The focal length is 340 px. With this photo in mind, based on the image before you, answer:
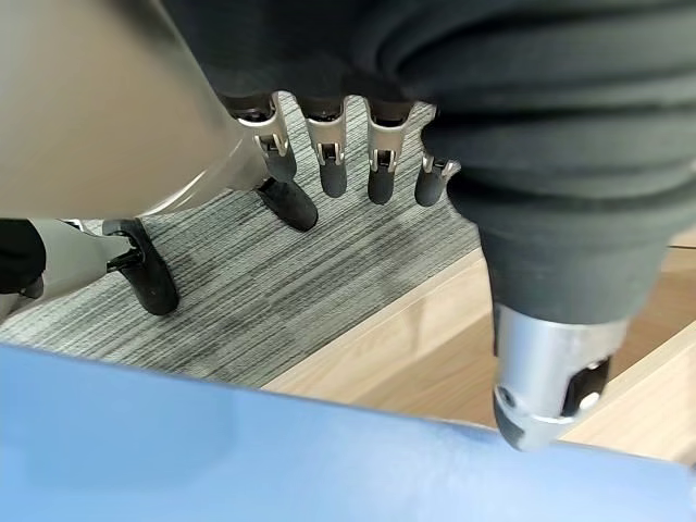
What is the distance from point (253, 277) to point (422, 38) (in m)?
0.589

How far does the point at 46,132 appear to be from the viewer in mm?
121

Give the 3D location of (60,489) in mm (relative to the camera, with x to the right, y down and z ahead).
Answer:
(-68, 48, 77)

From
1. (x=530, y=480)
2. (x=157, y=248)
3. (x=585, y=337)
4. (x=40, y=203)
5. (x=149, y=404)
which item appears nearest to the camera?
(x=585, y=337)

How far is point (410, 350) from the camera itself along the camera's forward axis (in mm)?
588

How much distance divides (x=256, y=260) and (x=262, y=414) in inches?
20.86

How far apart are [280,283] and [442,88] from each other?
1.903ft

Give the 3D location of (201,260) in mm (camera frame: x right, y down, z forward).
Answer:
(-265, -34, 588)

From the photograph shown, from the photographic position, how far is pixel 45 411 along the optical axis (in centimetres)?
8.2

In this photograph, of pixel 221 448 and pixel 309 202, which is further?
pixel 309 202

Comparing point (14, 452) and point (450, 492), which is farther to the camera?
point (450, 492)

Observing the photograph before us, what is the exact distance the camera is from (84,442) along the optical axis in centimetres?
8.2

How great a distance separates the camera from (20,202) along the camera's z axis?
0.489 feet

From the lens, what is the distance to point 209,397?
93mm

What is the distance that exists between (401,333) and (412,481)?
48.4 cm

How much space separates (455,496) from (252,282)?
54.4cm

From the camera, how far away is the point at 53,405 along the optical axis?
0.273 feet

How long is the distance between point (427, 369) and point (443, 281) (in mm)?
157

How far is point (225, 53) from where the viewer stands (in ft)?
0.230

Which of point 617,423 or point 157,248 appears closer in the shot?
point 617,423

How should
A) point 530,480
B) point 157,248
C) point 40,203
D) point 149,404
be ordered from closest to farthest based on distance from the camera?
point 149,404
point 530,480
point 40,203
point 157,248

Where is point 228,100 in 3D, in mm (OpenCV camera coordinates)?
(-35, -49, 94)

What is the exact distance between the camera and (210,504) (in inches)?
3.37
